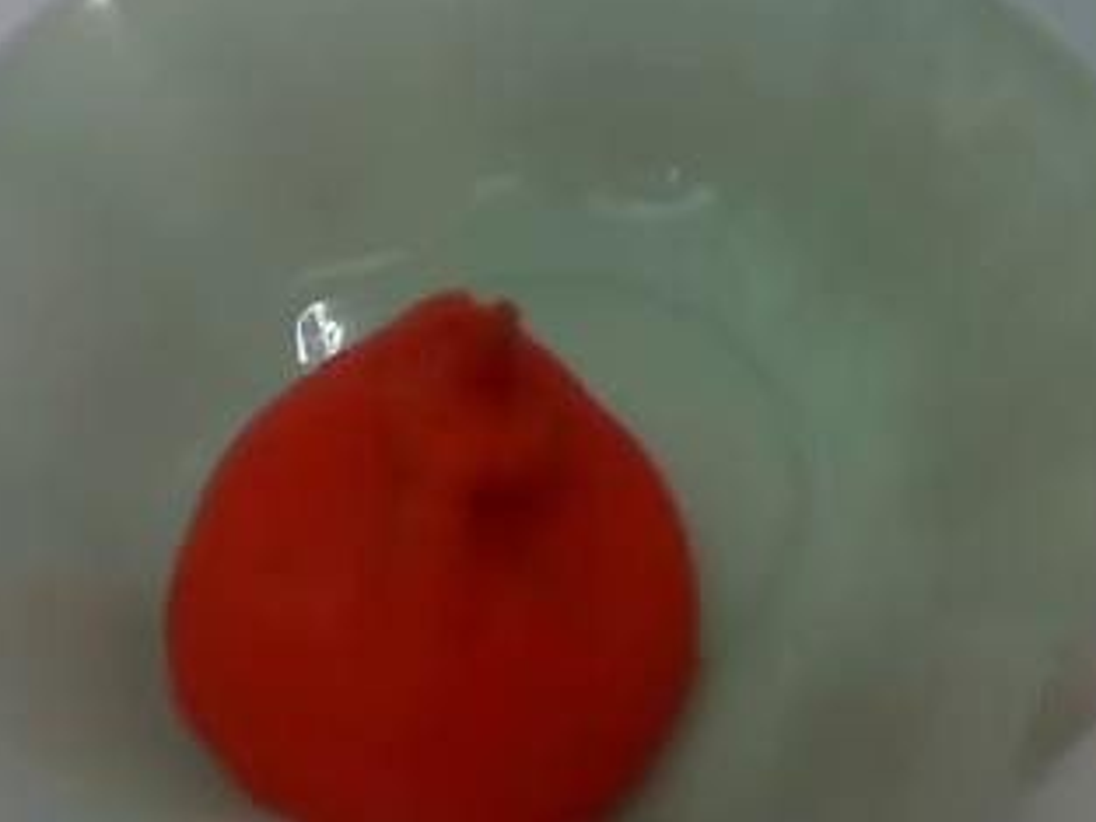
From this photo, how wide is the orange at (435,592)? Report lengths in cm. Tell me briefly. -> 8.1 cm
So how far is the fruit plate at (849,5) from the orange at (435,592)? Report lengths in cm. Tell me briefly. -> My estimate is 14.5 cm.
Of the orange at (435,592) and the fruit plate at (849,5), which lies nearer to the camera? Tell me briefly. -> The orange, I think.
